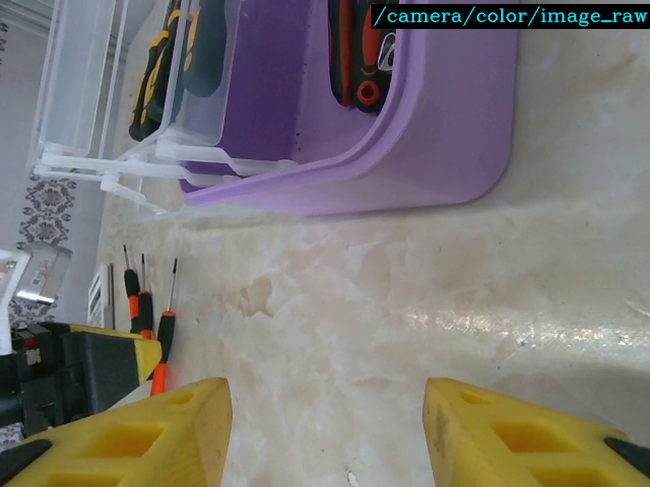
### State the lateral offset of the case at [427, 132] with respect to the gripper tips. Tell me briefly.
Around 2.7cm right.

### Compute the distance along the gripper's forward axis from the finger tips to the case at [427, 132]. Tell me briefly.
4.1cm ahead.

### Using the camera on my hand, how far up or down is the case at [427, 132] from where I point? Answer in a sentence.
Move 5.4cm up.

